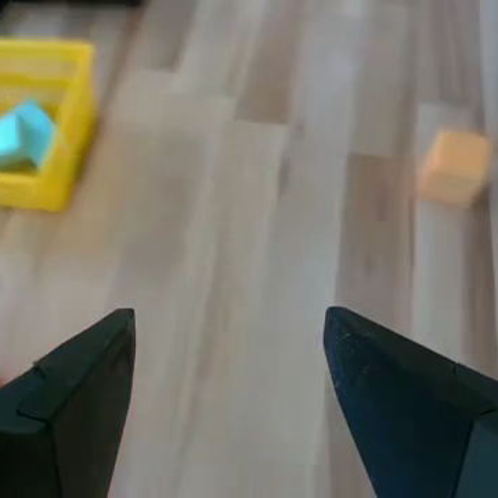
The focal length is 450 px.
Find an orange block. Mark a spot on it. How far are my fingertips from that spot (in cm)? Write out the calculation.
Where the fingertips would meet: pixel (236, 331), depth ≈ 11.0 cm
Orange block: pixel (455, 172), depth ≈ 25.6 cm
Forward = object depth − fingertip depth = 25.6 − 11.0 = 14.6 cm
Right of the fingertips ≈ 14.0 cm
Down from the fingertips ≈ -6.6 cm
Straight-line distance = √(forward² + right² + down²) = √(14.6² + 14.0² + (-6.6)²) = 21.3 cm
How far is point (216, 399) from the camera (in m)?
0.247
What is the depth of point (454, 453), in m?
0.062
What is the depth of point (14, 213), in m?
0.316
